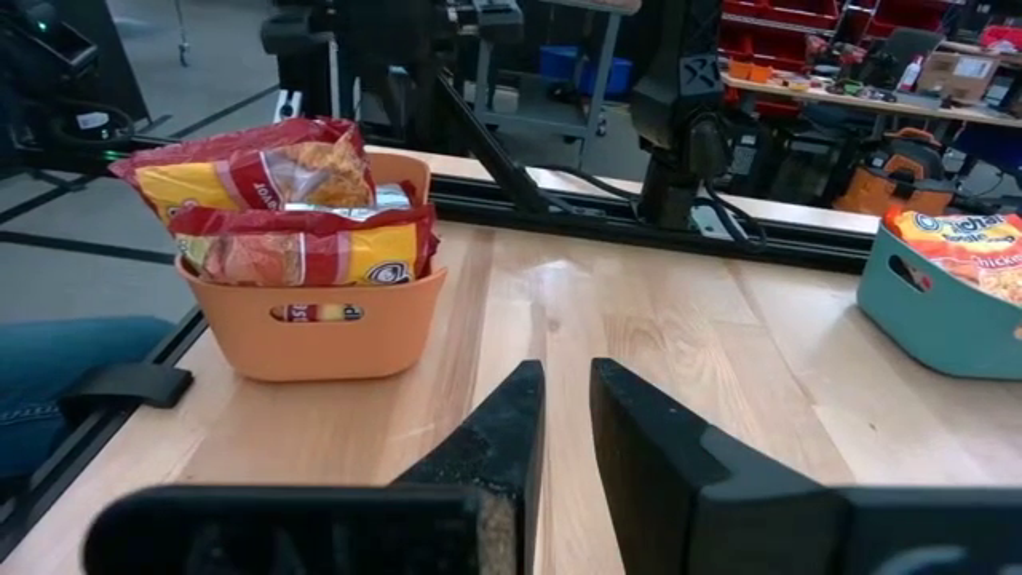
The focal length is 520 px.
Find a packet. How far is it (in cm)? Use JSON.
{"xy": [970, 245], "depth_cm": 42.2}
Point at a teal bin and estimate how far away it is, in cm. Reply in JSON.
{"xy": [952, 325], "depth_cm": 38.4}
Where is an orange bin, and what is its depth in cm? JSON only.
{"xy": [368, 345], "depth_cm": 29.1}
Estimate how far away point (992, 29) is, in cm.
317.0
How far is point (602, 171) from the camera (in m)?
2.905
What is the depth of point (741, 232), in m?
0.529
